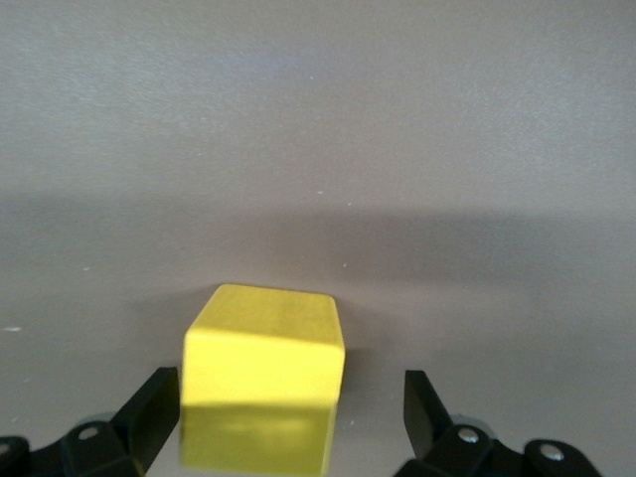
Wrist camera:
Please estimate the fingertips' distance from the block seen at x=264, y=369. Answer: It measures 51 millimetres.
